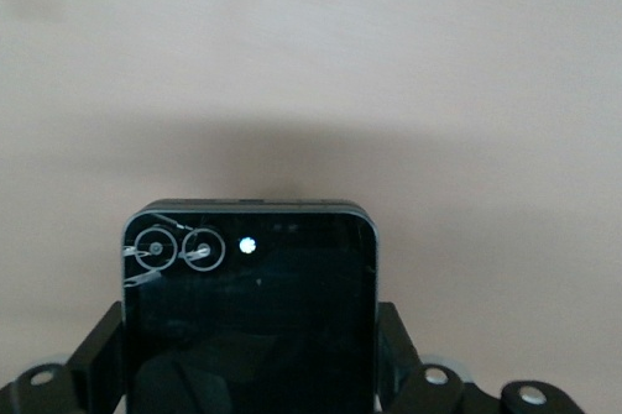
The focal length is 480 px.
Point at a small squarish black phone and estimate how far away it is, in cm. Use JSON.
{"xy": [250, 293], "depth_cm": 13.0}
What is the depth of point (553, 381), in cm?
25.6
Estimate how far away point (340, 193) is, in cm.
24.2
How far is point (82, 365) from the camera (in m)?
0.117
